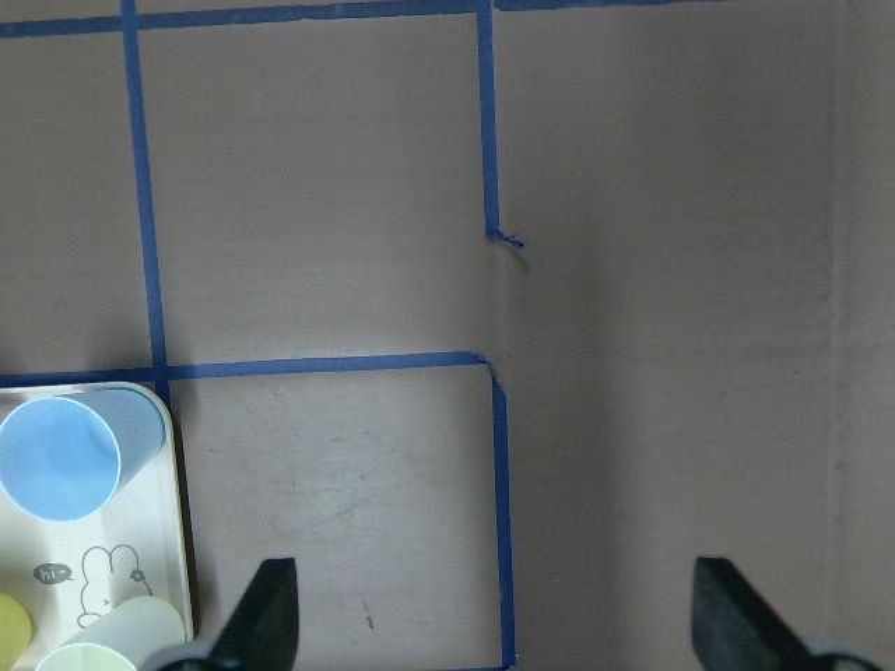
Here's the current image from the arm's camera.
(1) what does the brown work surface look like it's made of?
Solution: Cardboard, by the look
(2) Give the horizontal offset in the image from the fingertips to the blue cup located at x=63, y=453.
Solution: 27.5cm left
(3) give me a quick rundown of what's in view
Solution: A brown surface is marked off with strips of tape, and a white tray with a cartoon print sits at the left edge. Cups are lying on the tray, along with part of a yellow item at the image edge. Two dark gripper fingers show at the bottom, with nothing between them.
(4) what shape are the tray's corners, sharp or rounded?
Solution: The visible tray corner is rounded.
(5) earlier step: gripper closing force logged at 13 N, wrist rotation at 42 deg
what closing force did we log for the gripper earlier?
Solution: The logged closing force was 13 N.
